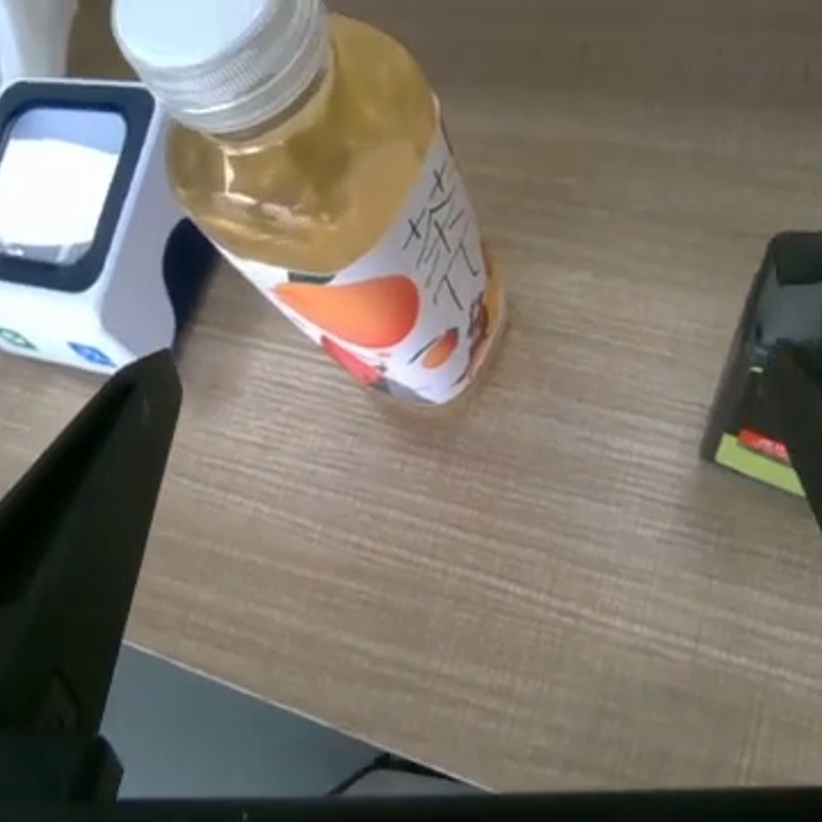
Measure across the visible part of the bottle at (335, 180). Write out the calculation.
True size ≈ 6.5 cm
Endpoints: (205, 231), (446, 138)
Size in the image = √((446 - 205)² + (231 - 138)²) = 258 px
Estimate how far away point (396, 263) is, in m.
0.193
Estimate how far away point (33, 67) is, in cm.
37.6
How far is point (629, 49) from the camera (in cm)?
33.6
